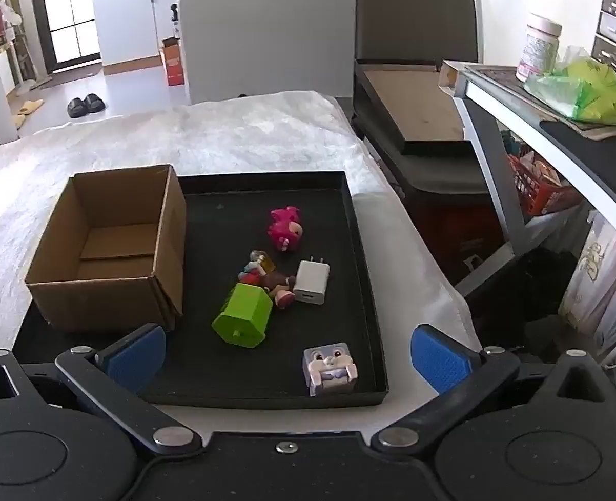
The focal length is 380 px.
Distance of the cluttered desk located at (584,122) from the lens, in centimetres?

Estimated at 31.1cm.

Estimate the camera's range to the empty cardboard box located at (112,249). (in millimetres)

Estimated at 474mm.

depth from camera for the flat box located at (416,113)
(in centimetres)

Roughly 79.5cm from the viewpoint.

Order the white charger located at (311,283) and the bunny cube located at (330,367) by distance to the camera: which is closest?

Looks like the bunny cube.

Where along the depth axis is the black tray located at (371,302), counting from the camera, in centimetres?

Approximately 41.3cm.

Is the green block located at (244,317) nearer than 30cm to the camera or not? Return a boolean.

false

